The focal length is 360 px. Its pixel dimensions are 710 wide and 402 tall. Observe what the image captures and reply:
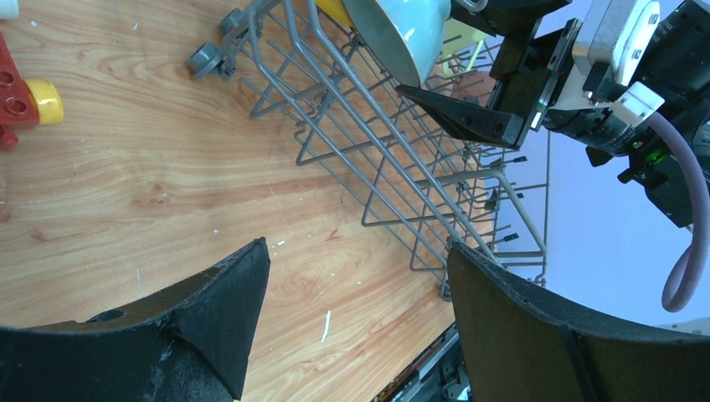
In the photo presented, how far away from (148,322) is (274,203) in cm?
30.1

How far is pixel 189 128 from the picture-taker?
305mm

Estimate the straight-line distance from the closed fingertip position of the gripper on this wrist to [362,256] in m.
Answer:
0.309

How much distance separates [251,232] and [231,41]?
0.556ft

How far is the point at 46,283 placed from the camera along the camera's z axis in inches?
8.68

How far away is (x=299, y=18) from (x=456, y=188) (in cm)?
40.7

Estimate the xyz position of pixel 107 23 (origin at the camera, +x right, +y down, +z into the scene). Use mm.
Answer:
(-190, -135, 267)

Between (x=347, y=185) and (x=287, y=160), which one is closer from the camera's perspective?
(x=287, y=160)

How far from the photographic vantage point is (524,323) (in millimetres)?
81

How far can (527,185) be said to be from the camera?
0.820m

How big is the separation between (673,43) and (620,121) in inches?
2.36

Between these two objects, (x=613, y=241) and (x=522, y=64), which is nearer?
(x=522, y=64)

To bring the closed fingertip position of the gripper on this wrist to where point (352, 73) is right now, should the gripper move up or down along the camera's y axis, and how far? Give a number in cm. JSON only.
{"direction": "up", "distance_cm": 10.1}

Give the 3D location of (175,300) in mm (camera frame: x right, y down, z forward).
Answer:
(-43, 22, 83)

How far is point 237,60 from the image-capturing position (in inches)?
13.85

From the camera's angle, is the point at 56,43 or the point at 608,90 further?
the point at 56,43

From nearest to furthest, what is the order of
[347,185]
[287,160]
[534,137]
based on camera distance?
[287,160] → [347,185] → [534,137]

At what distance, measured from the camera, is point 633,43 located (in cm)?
19.6

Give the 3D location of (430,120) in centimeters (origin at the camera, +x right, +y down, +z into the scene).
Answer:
(12.3, -15.0, 64.7)

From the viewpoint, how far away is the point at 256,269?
0.425 feet

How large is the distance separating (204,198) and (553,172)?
0.732 m

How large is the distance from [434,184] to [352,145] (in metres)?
0.185

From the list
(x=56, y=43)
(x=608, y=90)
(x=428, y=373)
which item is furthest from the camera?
(x=428, y=373)

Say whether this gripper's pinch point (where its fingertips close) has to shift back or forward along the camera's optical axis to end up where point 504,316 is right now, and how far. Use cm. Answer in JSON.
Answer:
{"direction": "back", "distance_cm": 5.7}

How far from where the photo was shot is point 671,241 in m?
0.679

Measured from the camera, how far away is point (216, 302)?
93 mm

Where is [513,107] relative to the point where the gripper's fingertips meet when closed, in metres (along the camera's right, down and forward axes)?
(0.119, -0.092, 0.129)
